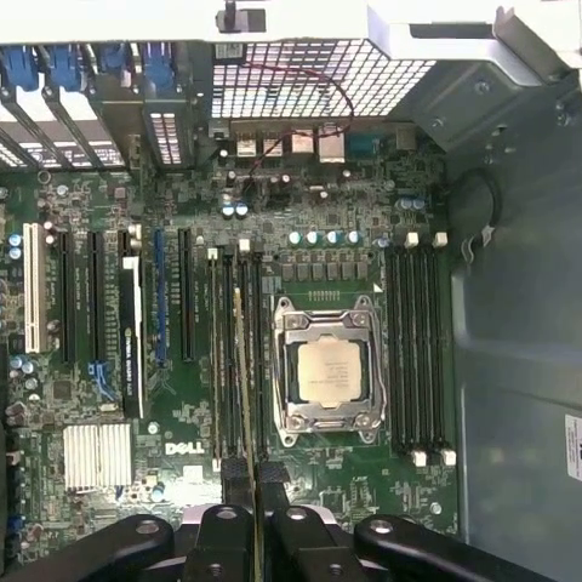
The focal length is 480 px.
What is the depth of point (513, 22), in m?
0.197
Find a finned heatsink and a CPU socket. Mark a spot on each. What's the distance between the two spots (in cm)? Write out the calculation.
Finned heatsink: pixel (98, 455), depth ≈ 31.8 cm
CPU socket: pixel (331, 370), depth ≈ 32.7 cm
Difference across the image ≈ 16.6 cm
Depth difference = 32.7 - 31.8 = 0.9 cm
Total distance = sqrt(difference across the image^2 + depth difference^2) = sqrt(16.6^2 + 0.9^2) = 16.6 cm
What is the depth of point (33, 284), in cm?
31.5
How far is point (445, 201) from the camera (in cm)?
34.1
